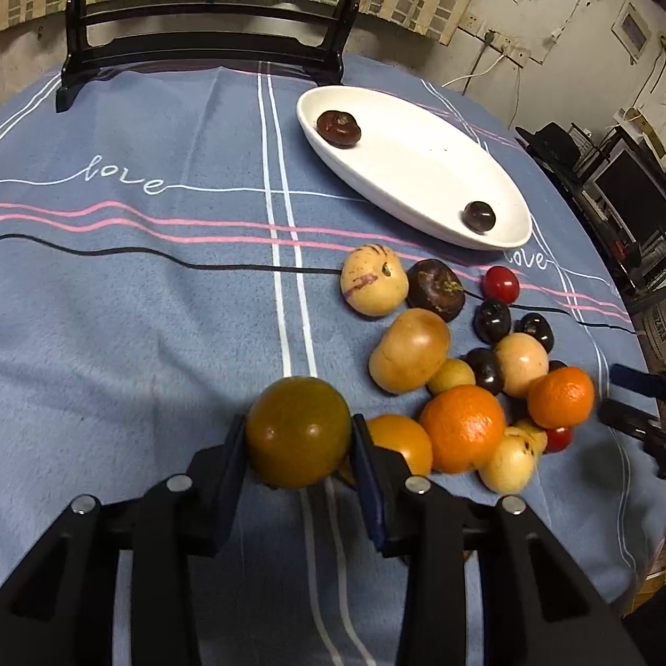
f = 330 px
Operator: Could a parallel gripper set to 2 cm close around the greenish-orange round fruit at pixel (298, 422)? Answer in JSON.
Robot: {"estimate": false}
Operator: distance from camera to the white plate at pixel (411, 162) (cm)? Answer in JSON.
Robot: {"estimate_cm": 28.4}
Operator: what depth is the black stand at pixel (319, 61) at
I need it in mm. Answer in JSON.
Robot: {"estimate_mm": 322}
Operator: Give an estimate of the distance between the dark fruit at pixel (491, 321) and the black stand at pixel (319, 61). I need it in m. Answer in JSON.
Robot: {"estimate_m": 0.395}
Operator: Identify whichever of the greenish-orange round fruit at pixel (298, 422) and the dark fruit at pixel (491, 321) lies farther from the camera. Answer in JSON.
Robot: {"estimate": "dark fruit"}
